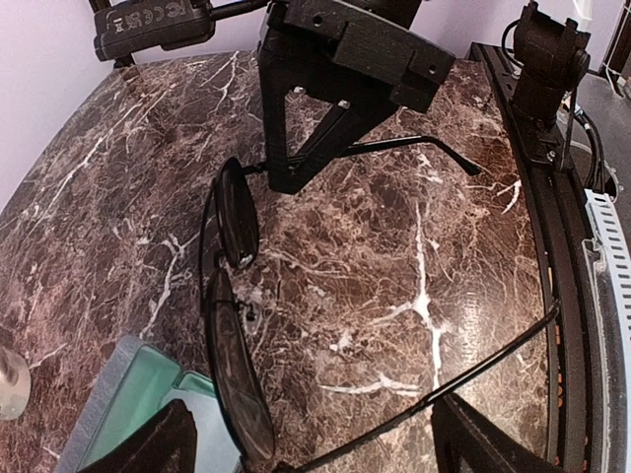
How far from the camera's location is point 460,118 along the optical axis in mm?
367

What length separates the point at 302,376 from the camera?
232mm

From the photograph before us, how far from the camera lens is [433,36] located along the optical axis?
50.3cm

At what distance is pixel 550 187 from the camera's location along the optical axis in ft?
0.983

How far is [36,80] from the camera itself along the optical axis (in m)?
0.421

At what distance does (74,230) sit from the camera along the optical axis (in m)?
0.336

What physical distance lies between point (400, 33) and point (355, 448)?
0.779 feet

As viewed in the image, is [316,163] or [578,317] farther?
[578,317]

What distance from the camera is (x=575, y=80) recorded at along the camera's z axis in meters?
0.254

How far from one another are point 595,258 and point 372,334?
9.37 inches

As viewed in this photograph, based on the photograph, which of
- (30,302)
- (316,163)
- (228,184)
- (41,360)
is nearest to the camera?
(228,184)

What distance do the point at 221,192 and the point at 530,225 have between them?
11.47 inches

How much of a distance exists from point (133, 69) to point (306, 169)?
58.8cm

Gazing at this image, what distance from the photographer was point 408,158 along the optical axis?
33.8 centimetres

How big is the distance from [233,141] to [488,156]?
0.292 meters

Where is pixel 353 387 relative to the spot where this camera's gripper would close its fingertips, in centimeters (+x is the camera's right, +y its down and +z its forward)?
(3.1, 5.3, 13.2)

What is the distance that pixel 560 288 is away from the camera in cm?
24.1

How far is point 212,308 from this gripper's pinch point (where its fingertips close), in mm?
45

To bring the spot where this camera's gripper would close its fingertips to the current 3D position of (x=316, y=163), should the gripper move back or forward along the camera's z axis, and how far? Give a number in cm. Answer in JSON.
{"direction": "forward", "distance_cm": 7.9}

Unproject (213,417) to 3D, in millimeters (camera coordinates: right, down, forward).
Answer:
(-66, 127, 211)

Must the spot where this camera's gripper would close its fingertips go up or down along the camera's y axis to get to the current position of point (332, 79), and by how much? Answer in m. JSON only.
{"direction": "up", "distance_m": 0.120}

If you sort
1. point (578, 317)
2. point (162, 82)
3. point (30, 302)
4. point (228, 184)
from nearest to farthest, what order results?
point (228, 184) < point (578, 317) < point (30, 302) < point (162, 82)

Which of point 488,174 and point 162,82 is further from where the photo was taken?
point 162,82

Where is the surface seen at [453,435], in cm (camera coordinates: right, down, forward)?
(4.0, 5.4, 7.6)

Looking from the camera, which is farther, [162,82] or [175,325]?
[162,82]

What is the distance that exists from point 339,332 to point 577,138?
1.282ft

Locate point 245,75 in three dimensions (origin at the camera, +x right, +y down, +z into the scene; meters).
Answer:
(-0.094, -0.245, 0.465)
